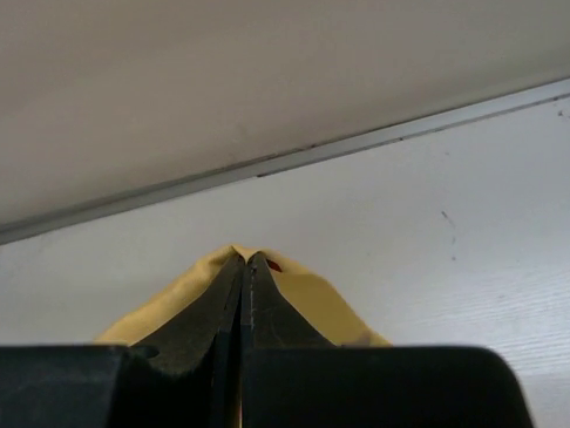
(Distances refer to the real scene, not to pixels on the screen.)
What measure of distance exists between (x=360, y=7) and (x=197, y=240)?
35.3 centimetres

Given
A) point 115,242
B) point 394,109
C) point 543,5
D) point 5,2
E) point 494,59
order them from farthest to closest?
point 115,242 > point 394,109 > point 494,59 > point 543,5 > point 5,2

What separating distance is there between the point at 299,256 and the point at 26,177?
1.482ft

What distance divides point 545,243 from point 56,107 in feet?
1.910

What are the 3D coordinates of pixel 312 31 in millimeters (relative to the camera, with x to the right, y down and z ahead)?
(29, -195, 490)

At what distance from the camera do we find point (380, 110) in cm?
59.8

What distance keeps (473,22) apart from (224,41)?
26.4 centimetres

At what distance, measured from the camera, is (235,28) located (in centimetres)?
48.3

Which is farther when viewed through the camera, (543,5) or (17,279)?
(17,279)

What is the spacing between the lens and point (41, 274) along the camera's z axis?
0.708m

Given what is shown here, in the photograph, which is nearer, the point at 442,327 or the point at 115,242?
the point at 442,327

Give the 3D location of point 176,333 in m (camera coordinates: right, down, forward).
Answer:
(-0.019, 0.021, 0.082)

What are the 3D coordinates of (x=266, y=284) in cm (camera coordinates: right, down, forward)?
(-0.5, 1.7, 11.3)

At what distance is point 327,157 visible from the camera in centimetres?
62.4

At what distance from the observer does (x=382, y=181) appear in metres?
0.571

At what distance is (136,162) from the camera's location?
2.214 ft

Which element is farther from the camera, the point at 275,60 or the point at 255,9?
the point at 275,60

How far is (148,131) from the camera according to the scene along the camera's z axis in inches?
24.35

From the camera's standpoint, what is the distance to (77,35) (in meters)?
0.477

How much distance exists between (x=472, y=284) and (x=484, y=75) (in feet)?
0.822

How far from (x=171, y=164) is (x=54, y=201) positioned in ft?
0.769

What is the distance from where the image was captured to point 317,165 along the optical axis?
616mm

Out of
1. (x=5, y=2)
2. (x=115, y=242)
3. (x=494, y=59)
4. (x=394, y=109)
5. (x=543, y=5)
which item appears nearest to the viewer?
(x=5, y=2)
